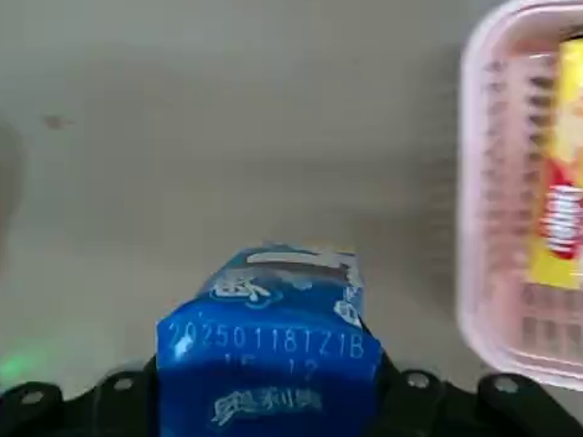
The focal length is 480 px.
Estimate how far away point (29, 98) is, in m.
0.76
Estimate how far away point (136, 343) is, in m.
0.74
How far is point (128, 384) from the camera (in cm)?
10.4
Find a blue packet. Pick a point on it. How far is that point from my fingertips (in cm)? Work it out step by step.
Where the fingertips would meet: at (277, 328), depth ≈ 15.6 cm
Blue packet: at (267, 359), depth ≈ 10.7 cm
Ahead = object depth − fingertip depth = 10.7 − 15.6 = -4.9 cm
Right of the fingertips ≈ 0.1 cm
Down from the fingertips ≈ -1.0 cm
Distance = √(ahead² + right² + down²) = √((-4.9)² + 0.1² + (-1.0)²) = 5.0 cm
